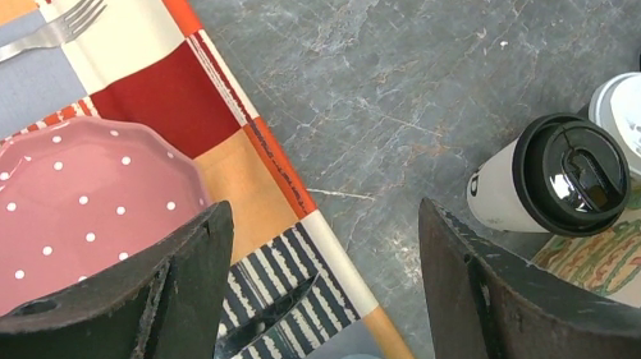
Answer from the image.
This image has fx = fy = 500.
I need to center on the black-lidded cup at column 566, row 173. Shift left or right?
Looks like right.
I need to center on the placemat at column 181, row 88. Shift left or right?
Looks like left.
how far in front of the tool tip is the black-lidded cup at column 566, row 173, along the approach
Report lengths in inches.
Roughly 5 in.
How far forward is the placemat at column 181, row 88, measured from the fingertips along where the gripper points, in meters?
That'd be 0.23 m.
